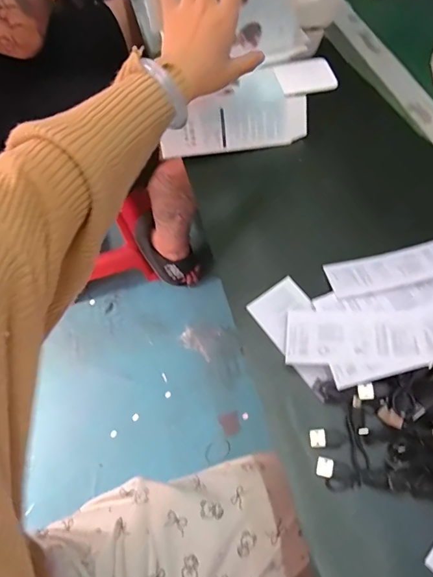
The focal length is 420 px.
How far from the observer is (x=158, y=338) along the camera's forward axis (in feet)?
4.031

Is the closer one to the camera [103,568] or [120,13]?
[103,568]

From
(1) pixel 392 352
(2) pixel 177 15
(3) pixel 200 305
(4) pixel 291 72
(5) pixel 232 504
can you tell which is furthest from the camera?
(3) pixel 200 305

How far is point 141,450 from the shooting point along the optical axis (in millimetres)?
1090

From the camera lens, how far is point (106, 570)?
0.425 meters

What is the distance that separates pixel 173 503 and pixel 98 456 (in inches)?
27.63

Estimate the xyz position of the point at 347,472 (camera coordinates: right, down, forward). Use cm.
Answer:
(10.7, 15.0, 33.5)

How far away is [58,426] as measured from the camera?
3.645 feet

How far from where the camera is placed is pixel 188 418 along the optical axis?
112.3cm

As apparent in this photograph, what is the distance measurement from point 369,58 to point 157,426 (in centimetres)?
95.1

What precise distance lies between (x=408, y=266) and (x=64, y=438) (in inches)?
39.05

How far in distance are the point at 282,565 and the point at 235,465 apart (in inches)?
4.63

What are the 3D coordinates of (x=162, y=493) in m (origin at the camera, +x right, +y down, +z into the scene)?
(-0.060, 0.231, 0.468)

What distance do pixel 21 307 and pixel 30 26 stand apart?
62.9 centimetres

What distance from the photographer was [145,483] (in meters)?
0.484

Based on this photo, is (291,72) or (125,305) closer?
(291,72)

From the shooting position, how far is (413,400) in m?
0.339

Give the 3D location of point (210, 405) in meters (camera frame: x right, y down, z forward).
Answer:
(-0.017, 0.319, 1.132)

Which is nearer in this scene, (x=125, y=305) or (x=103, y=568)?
(x=103, y=568)

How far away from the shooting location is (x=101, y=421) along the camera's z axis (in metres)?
1.128

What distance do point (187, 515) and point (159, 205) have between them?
2.325ft

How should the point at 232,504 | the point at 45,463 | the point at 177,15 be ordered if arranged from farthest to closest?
the point at 45,463
the point at 232,504
the point at 177,15

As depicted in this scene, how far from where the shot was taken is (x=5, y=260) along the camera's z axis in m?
0.284
